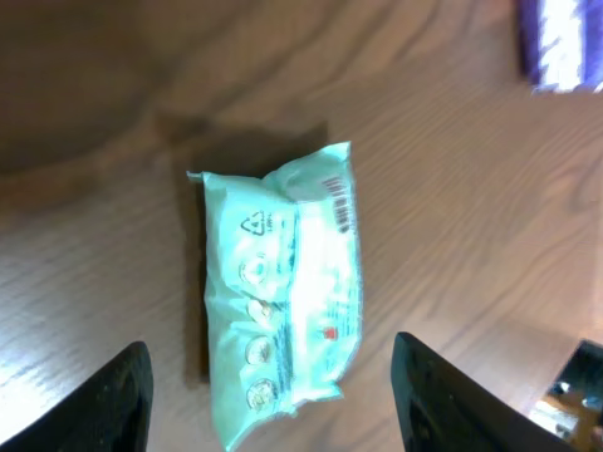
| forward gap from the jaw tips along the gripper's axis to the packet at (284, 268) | 6 cm |
